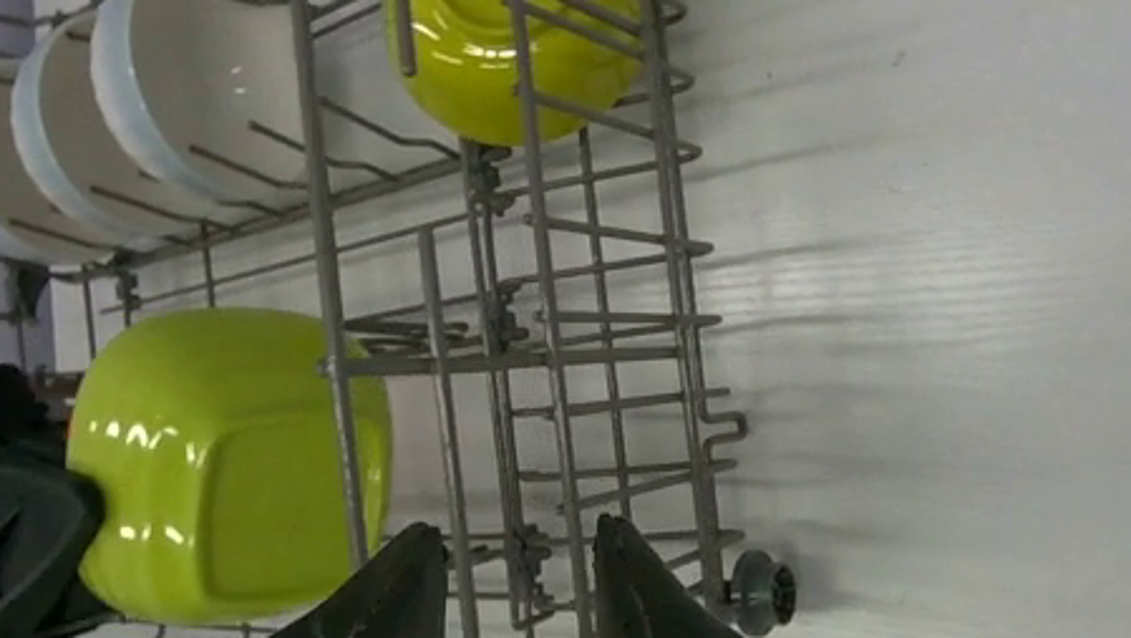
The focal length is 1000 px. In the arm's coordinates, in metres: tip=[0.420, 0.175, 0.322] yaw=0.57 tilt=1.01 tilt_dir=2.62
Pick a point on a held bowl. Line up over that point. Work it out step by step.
Held bowl: at (222, 462)
Spot straight below the gripper: (984, 435)
Gap right in the picture ≈ -0.142 m
Gap up in the picture ≈ 0.002 m
Picture right, in the arm's axes = (cos(yaw), sin(yaw)) = (cos(0.57), sin(0.57)) = (0.842, 0.540)
Picture up, in the arm's axes = (-sin(yaw), cos(yaw)) = (-0.540, 0.842)
Move = gap right · picture right + gap up · picture up = -0.142 · (0.842, 0.540) + 0.002 · (-0.540, 0.842) = (-0.121, -0.075) m
New position = tip + move = (0.420, 0.175) + (-0.121, -0.075) = (0.299, 0.100) m
Distance to move = √((-0.121)² + (-0.075)²) = 0.142 m
Lined up to begin with (within 0.02 m)? 0.142 ≥ 0.02, so no
